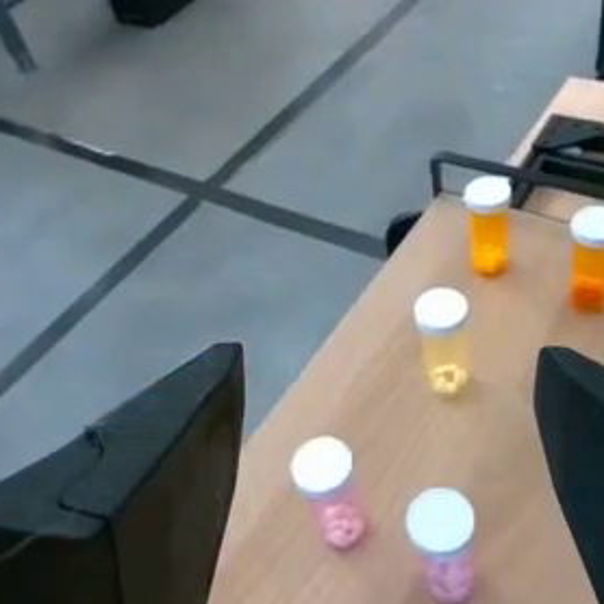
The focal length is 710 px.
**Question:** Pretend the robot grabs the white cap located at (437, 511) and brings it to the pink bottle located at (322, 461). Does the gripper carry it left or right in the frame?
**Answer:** Left

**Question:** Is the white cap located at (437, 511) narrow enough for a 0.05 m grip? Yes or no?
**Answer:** Yes

